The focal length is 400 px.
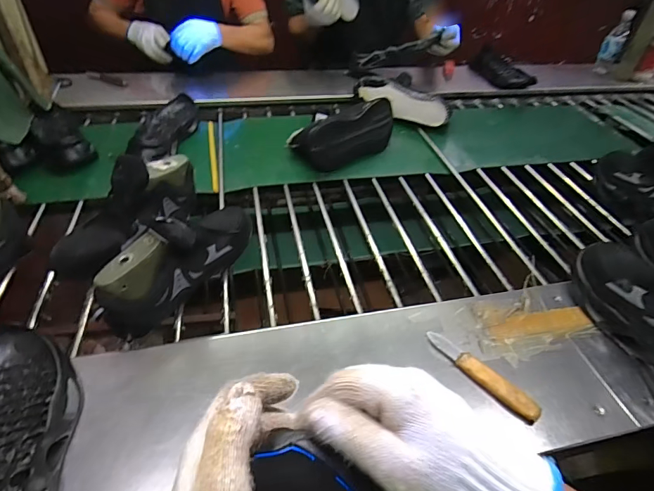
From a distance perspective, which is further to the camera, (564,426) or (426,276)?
(426,276)

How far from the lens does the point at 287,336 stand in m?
0.546

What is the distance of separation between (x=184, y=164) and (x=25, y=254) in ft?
1.027

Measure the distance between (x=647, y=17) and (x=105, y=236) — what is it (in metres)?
1.724

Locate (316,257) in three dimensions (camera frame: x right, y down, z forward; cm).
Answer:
(-3.1, 3.5, 118.9)

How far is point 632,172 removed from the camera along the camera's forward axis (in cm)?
87.4

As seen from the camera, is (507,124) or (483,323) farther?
(507,124)

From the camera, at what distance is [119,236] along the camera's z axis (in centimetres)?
66.2

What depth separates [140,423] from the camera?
1.523 ft

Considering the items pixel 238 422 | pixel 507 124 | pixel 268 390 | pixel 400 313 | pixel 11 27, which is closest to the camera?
pixel 238 422

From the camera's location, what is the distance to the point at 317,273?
1159mm

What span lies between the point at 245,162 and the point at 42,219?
1.421 ft

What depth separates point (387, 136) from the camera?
1.056 metres

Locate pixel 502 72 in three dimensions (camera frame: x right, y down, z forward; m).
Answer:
(0.607, -0.600, 1.371)

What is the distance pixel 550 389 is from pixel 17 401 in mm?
661

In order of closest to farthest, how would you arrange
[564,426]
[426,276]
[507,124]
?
1. [564,426]
2. [426,276]
3. [507,124]

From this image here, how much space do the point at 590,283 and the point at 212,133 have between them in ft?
3.056

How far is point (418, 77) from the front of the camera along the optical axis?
1.427 meters

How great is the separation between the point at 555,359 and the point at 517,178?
564mm

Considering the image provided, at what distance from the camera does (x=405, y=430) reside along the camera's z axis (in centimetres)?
24.1

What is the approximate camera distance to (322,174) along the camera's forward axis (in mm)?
943

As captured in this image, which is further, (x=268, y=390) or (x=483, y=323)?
(x=483, y=323)

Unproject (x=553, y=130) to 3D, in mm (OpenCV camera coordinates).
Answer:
(687, -349, 1205)
